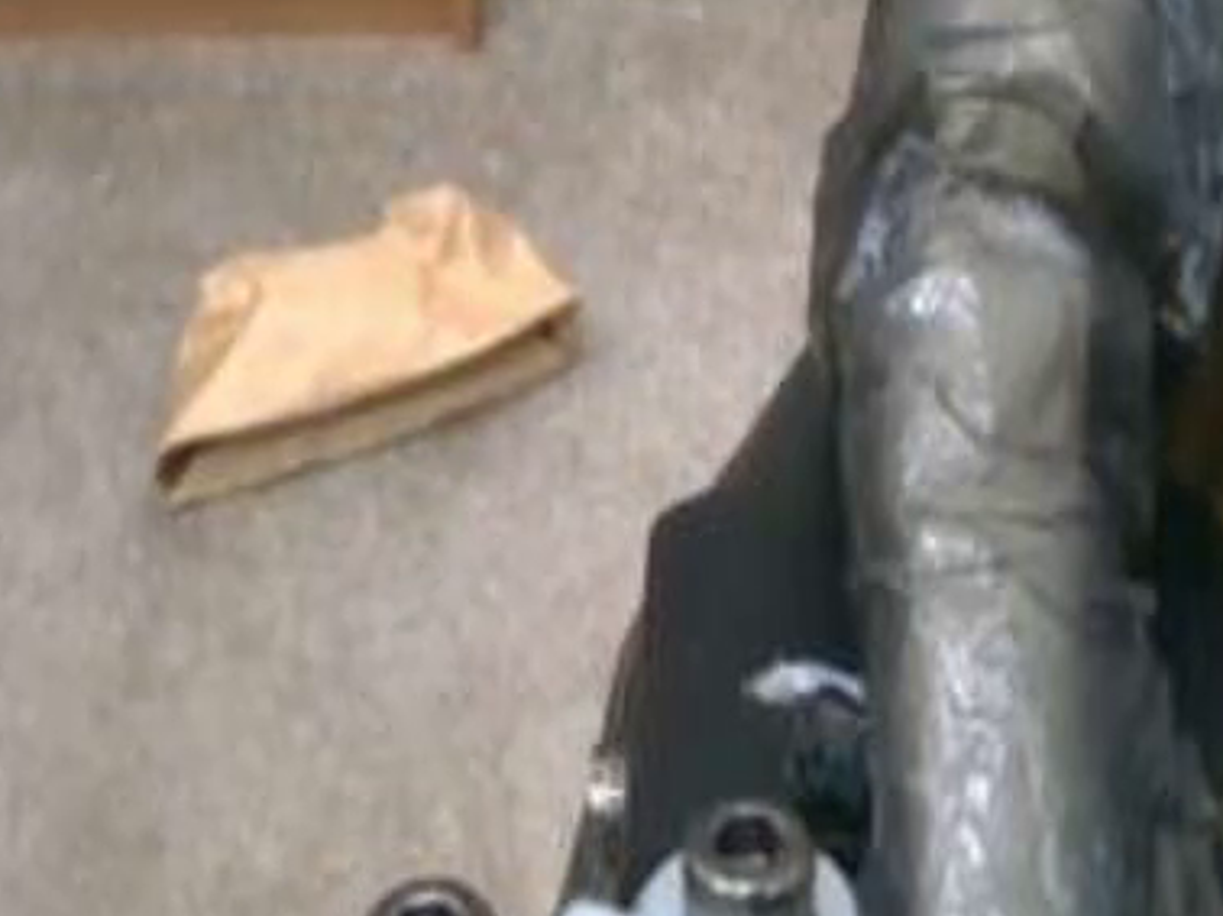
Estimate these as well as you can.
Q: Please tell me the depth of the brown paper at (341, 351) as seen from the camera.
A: I'd estimate 0.721 meters.
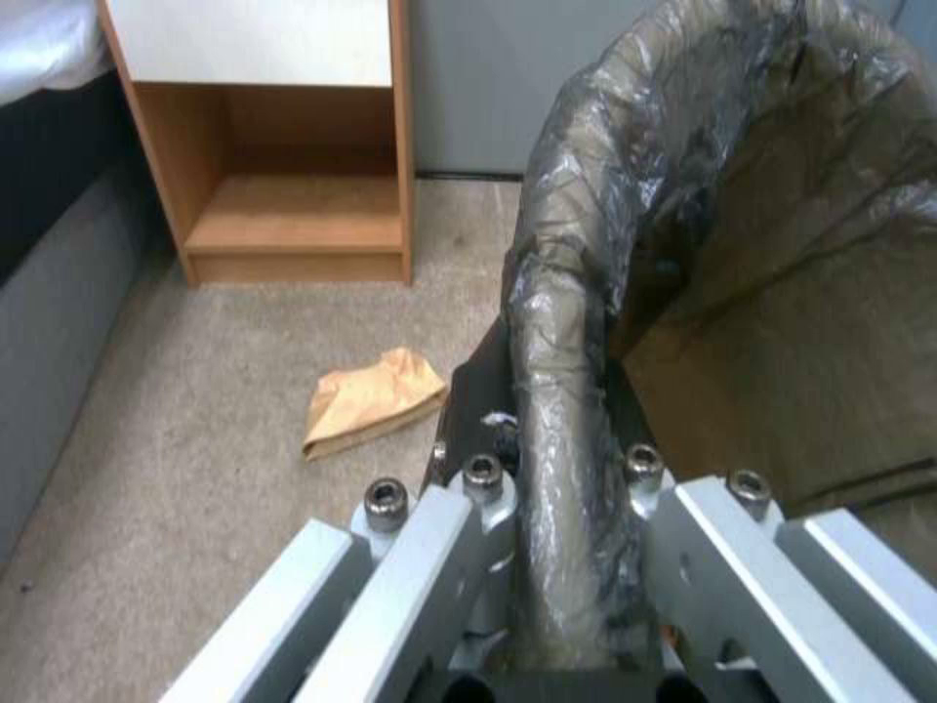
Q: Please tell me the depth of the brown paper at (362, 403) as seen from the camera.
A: I'd estimate 0.634 meters.
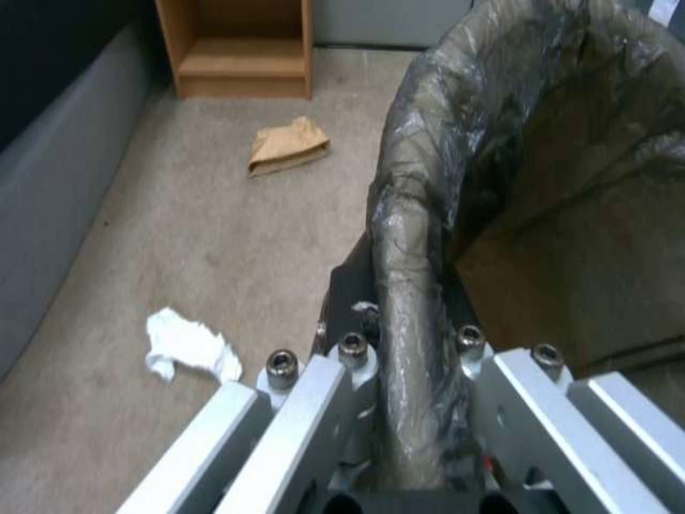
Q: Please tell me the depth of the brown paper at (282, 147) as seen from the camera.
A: I'd estimate 0.820 meters.
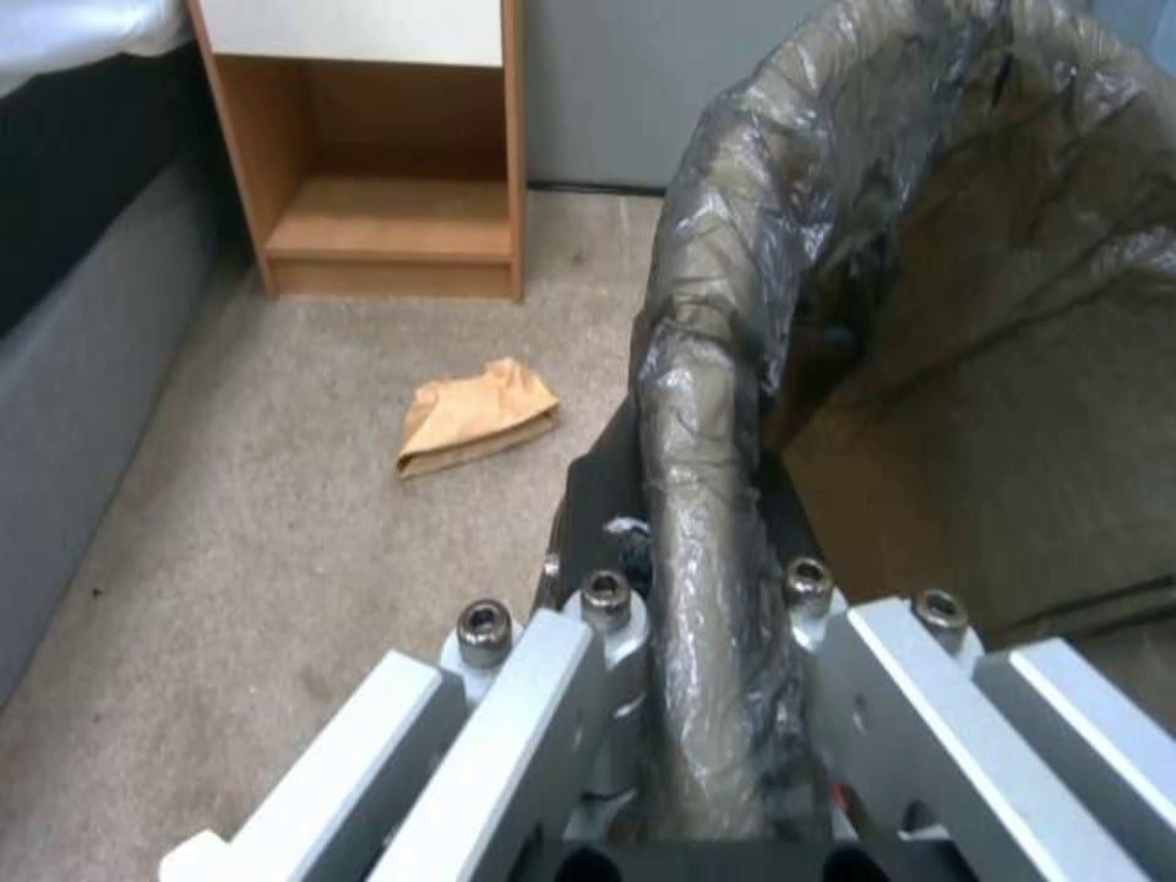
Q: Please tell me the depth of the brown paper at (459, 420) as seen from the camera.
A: I'd estimate 0.709 meters.
